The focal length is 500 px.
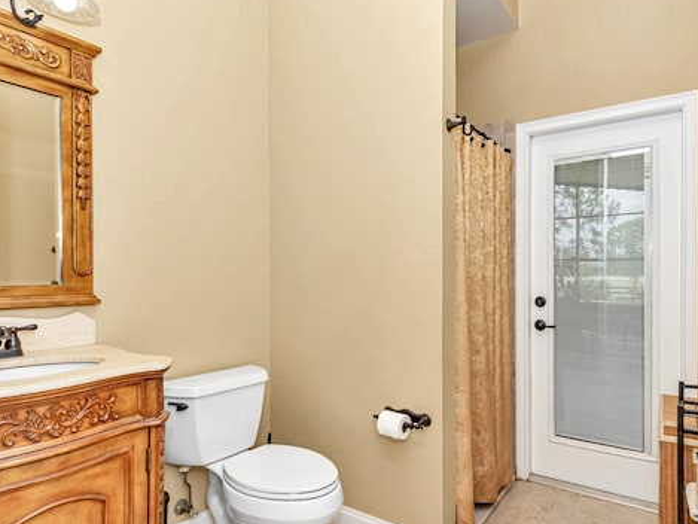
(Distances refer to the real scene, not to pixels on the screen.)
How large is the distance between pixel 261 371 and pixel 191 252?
1.86 feet

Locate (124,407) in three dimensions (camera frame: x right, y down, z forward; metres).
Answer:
(-0.59, 0.39, 1.38)

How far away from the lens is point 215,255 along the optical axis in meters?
2.21

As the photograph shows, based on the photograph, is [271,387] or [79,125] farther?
[271,387]

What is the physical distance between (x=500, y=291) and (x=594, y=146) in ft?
2.95

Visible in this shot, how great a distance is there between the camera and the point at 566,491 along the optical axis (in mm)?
2489

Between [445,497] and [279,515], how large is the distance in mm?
663

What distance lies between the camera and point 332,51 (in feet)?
7.23

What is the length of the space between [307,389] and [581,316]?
147 centimetres

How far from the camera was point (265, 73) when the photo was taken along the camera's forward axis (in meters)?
2.42

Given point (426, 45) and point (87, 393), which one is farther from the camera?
point (426, 45)

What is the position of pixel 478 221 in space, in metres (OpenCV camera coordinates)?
(0.59, -0.19, 2.24)

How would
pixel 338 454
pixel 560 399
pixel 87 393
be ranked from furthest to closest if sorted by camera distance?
1. pixel 560 399
2. pixel 338 454
3. pixel 87 393

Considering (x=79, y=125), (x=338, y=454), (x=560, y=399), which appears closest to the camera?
(x=79, y=125)

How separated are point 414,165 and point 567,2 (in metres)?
1.46

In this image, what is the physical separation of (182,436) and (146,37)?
1501 mm

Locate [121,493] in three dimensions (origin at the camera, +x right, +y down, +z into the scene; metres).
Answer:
(-0.60, 0.62, 1.37)

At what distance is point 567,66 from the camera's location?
2545mm

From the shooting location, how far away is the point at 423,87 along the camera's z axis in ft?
6.30

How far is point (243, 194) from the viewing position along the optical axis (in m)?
2.33

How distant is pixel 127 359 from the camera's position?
1491 mm

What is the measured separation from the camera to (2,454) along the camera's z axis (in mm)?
1148

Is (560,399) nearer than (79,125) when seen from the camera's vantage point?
No
